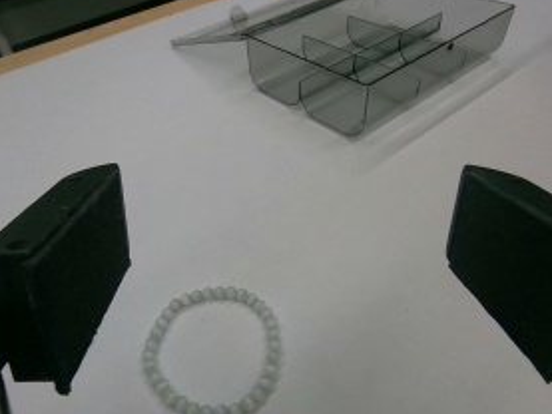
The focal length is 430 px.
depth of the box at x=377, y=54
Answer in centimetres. Estimated at 36.6 cm.
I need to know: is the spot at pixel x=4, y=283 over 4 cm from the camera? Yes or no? Yes.
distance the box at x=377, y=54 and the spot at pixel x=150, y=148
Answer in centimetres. I get 20.3 cm.
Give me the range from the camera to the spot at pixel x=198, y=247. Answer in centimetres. Roughly 24.2 cm.
